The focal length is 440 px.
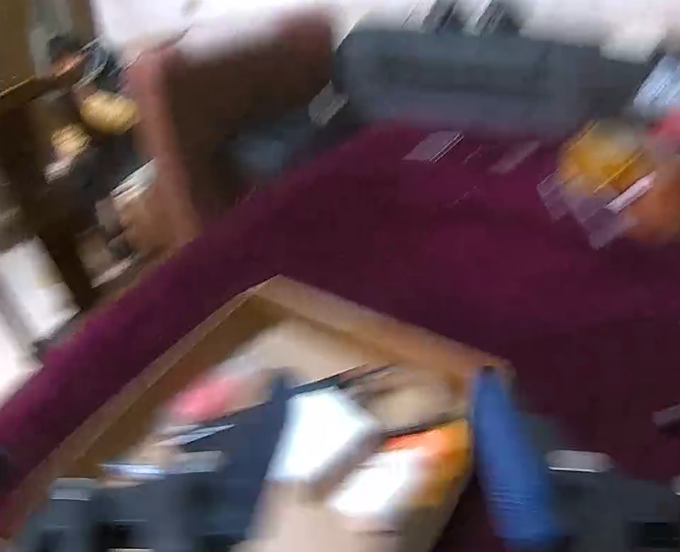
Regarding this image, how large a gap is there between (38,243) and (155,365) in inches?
26.88

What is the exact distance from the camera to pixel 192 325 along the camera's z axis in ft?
1.267

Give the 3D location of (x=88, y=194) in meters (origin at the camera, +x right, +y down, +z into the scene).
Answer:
(-1.065, -0.330, 1.587)

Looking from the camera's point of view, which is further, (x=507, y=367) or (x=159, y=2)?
(x=159, y=2)

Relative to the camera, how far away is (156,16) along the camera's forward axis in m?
2.210

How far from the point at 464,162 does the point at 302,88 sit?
1.236 metres

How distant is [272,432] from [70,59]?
6.147 ft

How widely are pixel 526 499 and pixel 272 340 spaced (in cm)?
30.5

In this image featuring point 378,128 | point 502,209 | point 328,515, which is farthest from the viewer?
point 378,128

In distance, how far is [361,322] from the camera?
326mm

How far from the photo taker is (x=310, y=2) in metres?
1.724

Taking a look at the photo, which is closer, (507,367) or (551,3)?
(507,367)

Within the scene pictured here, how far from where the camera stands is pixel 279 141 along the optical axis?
1.394 metres

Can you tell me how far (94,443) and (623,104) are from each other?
59.67 inches

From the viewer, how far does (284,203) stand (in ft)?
1.805

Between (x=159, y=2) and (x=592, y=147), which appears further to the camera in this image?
(x=159, y=2)

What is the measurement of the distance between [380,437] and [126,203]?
5.139 feet

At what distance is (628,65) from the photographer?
3.481ft

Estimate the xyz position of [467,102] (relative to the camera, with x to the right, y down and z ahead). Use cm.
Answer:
(43.5, -60.5, 138.1)

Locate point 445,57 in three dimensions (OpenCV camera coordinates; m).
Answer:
(0.357, -0.768, 1.356)

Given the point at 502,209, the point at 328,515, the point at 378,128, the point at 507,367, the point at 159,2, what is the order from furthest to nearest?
the point at 159,2 → the point at 378,128 → the point at 502,209 → the point at 507,367 → the point at 328,515

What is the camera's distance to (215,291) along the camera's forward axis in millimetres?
420

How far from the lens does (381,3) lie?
1.574 metres
